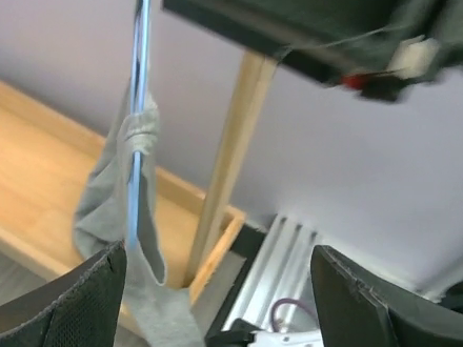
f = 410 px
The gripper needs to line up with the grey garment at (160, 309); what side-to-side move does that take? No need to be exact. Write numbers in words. Left by nine centimetres.
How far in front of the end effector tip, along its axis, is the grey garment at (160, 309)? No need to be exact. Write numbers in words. Sixteen centimetres.
